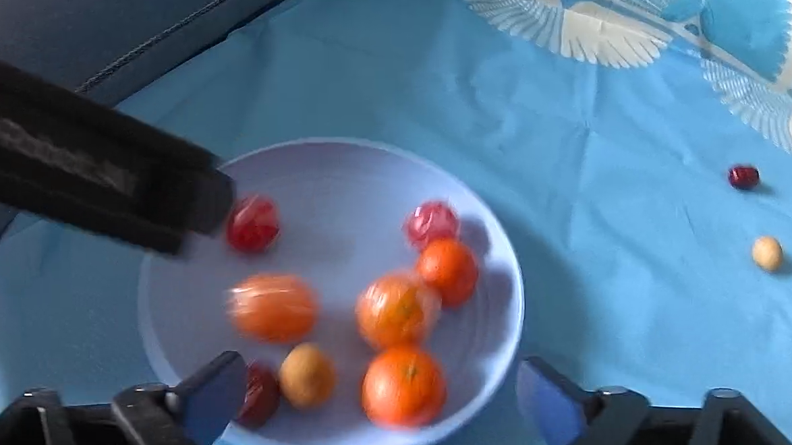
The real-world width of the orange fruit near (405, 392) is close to 4 cm.
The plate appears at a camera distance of 31 cm.
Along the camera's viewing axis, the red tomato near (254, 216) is 27 cm out.
